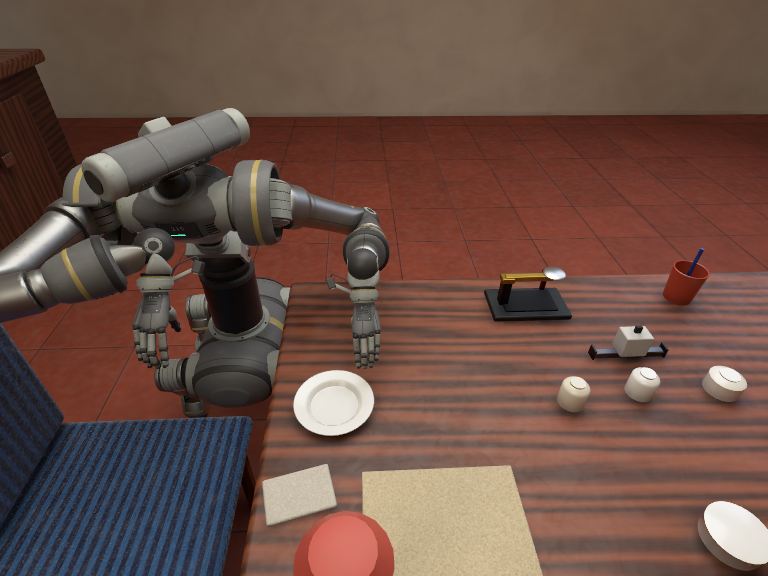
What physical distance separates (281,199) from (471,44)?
4364 millimetres

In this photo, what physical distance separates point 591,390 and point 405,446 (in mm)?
470

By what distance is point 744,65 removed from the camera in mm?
4859

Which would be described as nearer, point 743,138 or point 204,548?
point 204,548

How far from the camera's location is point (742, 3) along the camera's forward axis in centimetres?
449.6

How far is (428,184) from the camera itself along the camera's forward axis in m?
3.668

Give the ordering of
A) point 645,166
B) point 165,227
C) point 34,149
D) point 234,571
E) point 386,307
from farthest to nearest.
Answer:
point 645,166
point 34,149
point 234,571
point 386,307
point 165,227

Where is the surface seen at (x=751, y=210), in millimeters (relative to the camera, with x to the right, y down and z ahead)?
(2734, -577, 3386)

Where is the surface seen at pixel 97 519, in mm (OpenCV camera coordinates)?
(-708, 572, 1125)

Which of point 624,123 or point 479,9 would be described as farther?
point 624,123

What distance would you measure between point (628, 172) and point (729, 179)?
807mm

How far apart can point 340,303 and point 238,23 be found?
420.4cm

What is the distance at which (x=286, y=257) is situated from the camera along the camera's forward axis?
2.831m

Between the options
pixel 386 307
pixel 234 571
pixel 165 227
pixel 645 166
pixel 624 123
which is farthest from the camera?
pixel 624 123

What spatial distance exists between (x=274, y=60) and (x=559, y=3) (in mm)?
2849

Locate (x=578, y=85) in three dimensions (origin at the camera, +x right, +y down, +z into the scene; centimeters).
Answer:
(209.2, -217.9, 489.5)

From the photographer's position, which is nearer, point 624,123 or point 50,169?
point 50,169

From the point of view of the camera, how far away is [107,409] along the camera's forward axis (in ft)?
6.319

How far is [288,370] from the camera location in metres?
1.112

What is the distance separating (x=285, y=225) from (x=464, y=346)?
0.549 meters

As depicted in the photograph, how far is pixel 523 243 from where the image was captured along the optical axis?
9.810 feet

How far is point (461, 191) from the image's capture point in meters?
3.577

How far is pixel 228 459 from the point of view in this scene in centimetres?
125.6
